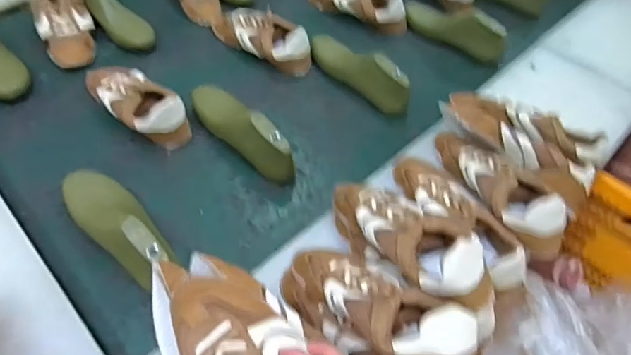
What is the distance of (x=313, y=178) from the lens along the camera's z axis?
77.9 centimetres

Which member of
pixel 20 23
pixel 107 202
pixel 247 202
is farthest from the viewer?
pixel 20 23

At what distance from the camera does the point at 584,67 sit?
948mm

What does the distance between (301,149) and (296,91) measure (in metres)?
0.160

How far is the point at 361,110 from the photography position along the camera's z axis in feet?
2.956

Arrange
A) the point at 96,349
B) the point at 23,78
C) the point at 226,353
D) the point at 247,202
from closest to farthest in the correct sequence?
1. the point at 226,353
2. the point at 96,349
3. the point at 247,202
4. the point at 23,78

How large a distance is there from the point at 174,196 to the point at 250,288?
30.1cm

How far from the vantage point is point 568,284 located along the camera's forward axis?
1.043 metres

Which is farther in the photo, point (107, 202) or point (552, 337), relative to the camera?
point (552, 337)

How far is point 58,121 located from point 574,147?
2.837ft

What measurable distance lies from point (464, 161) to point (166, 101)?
0.493 metres

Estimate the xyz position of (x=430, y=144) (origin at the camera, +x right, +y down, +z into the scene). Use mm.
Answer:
(196, -58, 778)

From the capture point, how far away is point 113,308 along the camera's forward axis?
615 mm

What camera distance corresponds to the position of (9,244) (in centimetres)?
61.0

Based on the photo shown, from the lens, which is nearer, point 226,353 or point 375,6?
point 226,353

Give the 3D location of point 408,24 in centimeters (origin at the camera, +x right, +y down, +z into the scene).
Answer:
(21.6, -35.8, 104.5)

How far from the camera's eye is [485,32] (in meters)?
0.963

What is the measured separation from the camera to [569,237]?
1068 mm

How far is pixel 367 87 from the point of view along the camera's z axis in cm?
87.8

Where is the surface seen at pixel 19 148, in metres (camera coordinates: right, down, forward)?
(-0.492, -0.049, 0.744)

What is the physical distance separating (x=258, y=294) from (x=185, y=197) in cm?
30.2

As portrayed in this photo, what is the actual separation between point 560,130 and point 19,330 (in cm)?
79.1
